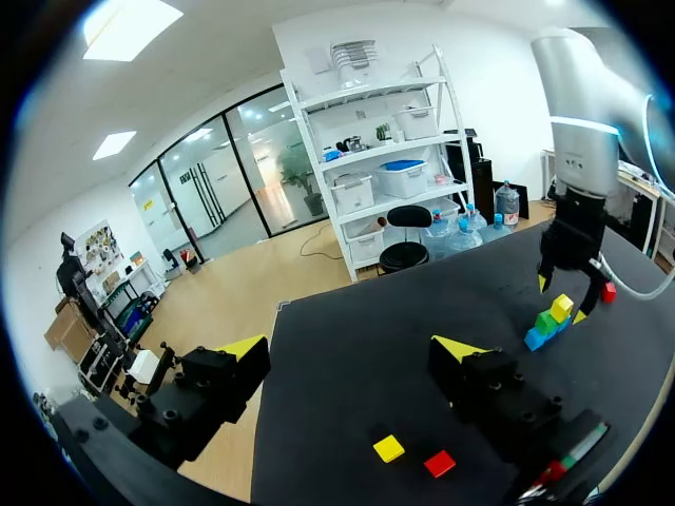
The point at (435, 238) or the point at (195, 325), which one's closer?
[A] the point at (435, 238) [B] the point at (195, 325)
[A]
Checking: how far is the point at (165, 307) from my camera right now?
[A] 4.3 metres [B] 13.6 metres [C] 2.4 metres [D] 7.7 metres
[C]
Could you estimate how far the point at (246, 298) is from the camera?
[A] 3.3 metres [B] 2.1 metres [C] 5.0 metres [D] 1.4 metres
[B]
What is the depth value of the point at (495, 309)?
[A] 0.2 metres [B] 0.4 metres
[B]
Can you tell how far the point at (358, 270) is from the camera?
[A] 1.1 metres [B] 1.9 metres
[B]
Report the depth value at the point at (286, 158).
[A] 2.9 metres [B] 4.3 metres
[A]
